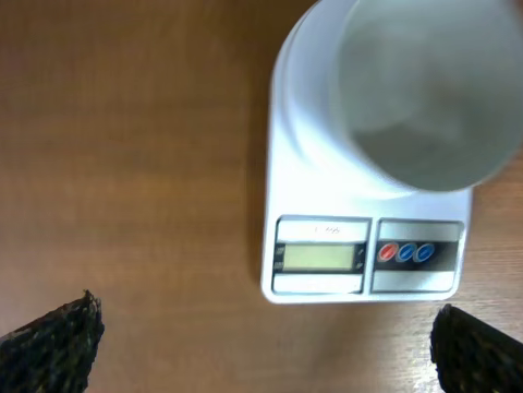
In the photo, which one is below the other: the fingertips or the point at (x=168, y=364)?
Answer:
The point at (x=168, y=364) appears below the fingertips in the photo.
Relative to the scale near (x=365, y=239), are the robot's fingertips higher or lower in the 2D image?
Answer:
The robot's fingertips are lower in the 2D image.
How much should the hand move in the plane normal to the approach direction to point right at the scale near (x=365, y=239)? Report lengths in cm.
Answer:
You'd move 6.6 centimetres to the right and 6.6 centimetres down.
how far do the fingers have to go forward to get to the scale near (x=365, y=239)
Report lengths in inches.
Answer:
About 5.6 inches, forward only.
